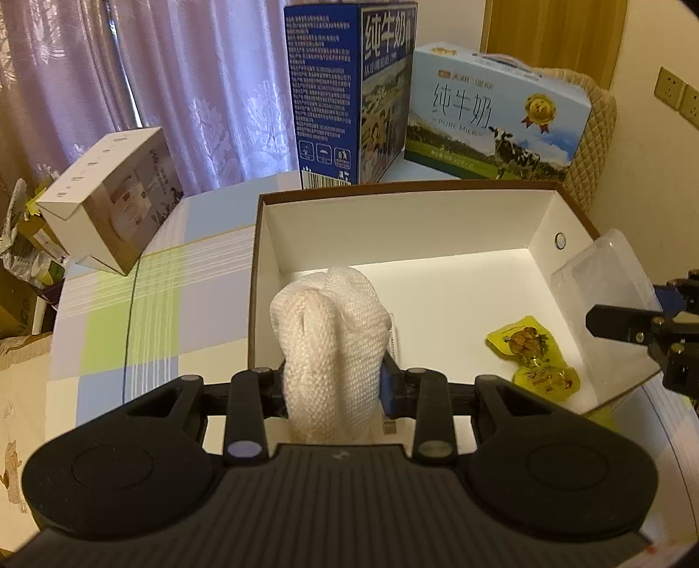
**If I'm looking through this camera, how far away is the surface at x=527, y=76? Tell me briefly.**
Estimated at 34.1 centimetres.

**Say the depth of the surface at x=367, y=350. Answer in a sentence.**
Its depth is about 12.1 centimetres.

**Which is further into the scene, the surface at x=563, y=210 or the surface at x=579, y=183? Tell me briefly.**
The surface at x=579, y=183, I'd say.

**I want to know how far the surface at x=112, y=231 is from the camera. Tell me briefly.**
About 34.3 centimetres.

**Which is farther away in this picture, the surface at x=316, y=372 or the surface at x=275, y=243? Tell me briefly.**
The surface at x=275, y=243.

